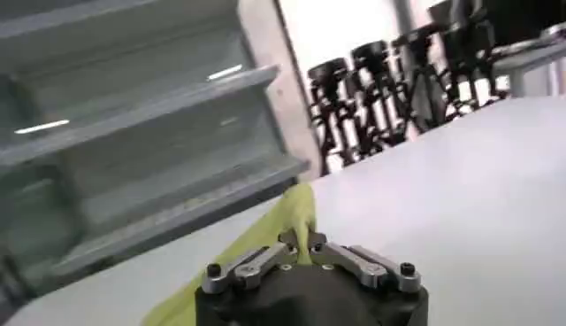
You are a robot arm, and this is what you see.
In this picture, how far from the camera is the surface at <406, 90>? 1.54 meters
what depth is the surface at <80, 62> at 1.19 meters
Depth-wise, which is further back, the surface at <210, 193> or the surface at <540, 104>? the surface at <210, 193>
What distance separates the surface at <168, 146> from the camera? 1.29 meters
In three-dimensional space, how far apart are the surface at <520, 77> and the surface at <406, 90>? 0.53 meters
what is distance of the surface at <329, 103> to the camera 1.28 meters
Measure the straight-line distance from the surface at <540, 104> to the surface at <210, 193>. 0.99 meters
